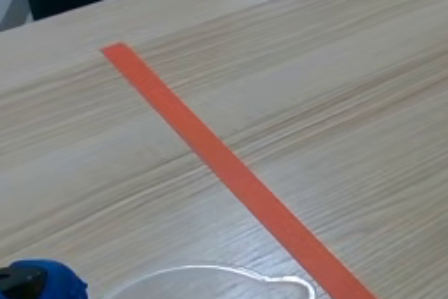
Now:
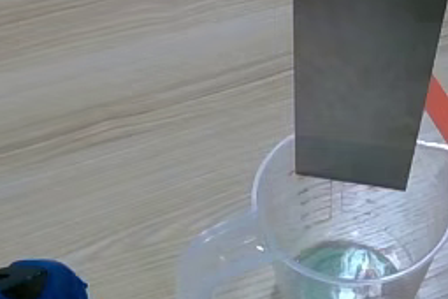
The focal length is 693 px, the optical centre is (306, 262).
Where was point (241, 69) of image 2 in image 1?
[44, 218]
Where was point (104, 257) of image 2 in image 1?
out of view
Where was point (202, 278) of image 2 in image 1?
out of view
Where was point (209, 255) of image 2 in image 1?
out of view
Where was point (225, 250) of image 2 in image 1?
out of view
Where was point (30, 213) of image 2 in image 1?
out of view
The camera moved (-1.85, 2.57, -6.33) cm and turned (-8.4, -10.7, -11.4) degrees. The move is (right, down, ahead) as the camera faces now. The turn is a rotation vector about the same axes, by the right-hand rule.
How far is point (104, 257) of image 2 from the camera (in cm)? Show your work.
Same point in image 1: out of view, so can't triangulate
Depth by eye ≈ 39.8 cm
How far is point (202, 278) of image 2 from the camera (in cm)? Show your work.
Same point in image 1: out of view, so can't triangulate
Depth by eye ≈ 32.9 cm
